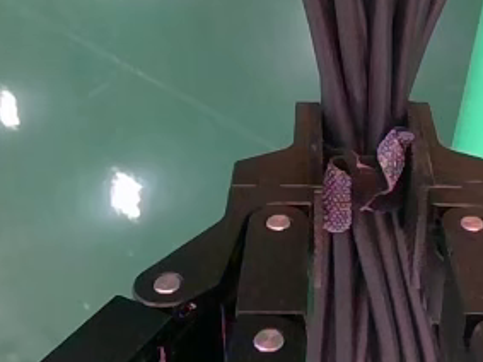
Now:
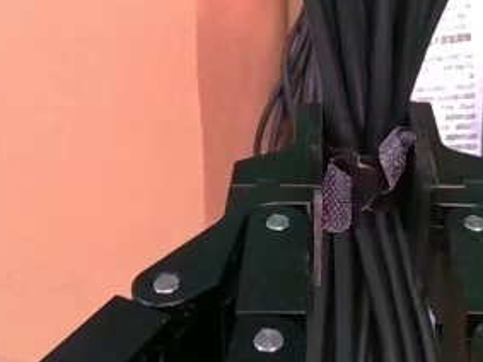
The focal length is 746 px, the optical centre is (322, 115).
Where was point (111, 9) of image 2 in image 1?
out of view
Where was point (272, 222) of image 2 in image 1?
on the gripper
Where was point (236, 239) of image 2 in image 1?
on the gripper
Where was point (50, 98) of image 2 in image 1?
out of view
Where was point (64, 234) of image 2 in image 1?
out of view
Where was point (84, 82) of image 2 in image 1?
out of view
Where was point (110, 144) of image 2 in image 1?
out of view
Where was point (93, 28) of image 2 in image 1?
out of view
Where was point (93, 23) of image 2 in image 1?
out of view
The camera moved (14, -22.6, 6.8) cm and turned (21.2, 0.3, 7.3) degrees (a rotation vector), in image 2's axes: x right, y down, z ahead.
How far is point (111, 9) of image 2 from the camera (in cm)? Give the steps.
Match in image 1: out of view, so can't triangulate
Estimated depth ≈ 32.3 cm
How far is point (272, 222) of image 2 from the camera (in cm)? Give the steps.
Match in image 1: it moves with the camera, so can't triangulate
Estimated depth ≈ 12.1 cm
